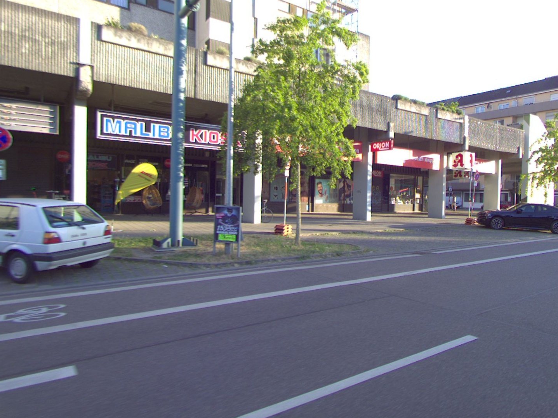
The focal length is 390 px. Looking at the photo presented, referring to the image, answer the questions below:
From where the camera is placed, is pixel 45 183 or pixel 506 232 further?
pixel 45 183

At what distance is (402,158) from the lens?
2286 cm

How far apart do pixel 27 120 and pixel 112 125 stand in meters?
2.55

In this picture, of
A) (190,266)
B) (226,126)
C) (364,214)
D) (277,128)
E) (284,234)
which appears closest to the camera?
(190,266)

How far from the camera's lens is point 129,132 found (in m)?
15.1

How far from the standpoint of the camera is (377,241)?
1345cm

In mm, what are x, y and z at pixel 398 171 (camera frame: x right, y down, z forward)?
(9824, -2908, 30855)

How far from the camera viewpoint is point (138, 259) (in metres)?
9.20

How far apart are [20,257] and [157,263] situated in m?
2.52

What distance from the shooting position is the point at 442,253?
11318 mm

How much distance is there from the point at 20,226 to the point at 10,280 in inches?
39.4

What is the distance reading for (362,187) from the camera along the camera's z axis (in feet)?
71.8

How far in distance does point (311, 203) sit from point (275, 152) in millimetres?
15669

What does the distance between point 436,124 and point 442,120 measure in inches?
20.9

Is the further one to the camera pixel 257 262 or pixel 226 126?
pixel 226 126

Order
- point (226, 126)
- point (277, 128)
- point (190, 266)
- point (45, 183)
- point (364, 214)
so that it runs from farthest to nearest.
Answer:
1. point (364, 214)
2. point (45, 183)
3. point (226, 126)
4. point (277, 128)
5. point (190, 266)

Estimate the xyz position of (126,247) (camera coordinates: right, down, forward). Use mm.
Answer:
(-3950, 954, 10435)

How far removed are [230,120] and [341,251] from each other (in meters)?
4.94

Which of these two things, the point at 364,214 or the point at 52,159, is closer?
the point at 52,159

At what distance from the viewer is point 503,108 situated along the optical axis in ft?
186

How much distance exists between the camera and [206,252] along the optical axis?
9992 millimetres

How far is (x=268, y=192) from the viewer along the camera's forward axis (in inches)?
968

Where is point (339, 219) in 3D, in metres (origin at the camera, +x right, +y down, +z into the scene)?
(3.38, 0.54, 21.14)
